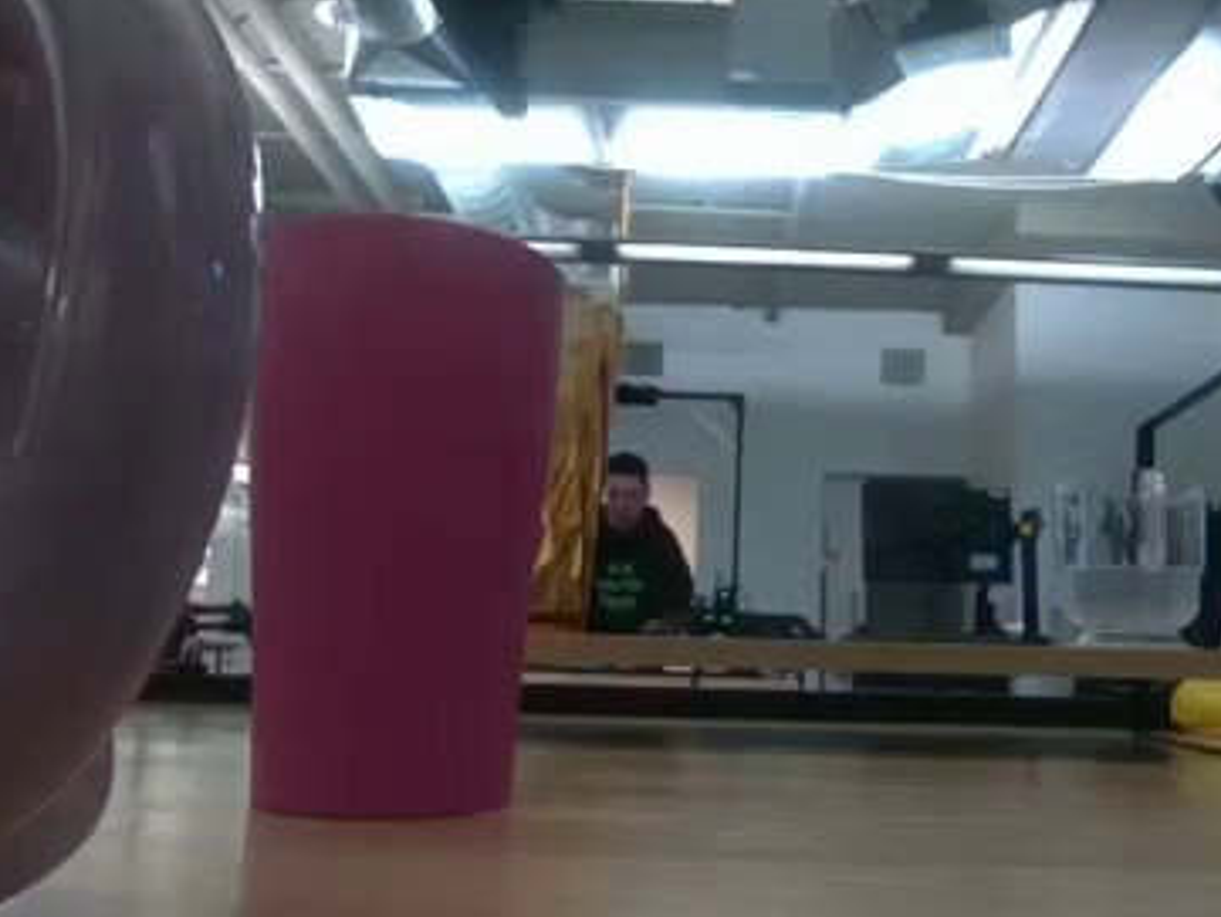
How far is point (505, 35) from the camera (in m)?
0.44
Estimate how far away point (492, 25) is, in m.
0.44
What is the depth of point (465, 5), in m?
0.43
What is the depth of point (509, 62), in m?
0.44
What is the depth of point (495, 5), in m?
0.43
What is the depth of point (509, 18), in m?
0.44
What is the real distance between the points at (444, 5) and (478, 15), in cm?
1.3
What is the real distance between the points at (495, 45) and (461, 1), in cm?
2.0
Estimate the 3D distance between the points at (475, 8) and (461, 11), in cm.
0.5
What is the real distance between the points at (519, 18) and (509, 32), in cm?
3.2
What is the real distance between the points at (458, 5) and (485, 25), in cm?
1.2
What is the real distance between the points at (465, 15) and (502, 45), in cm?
1.8
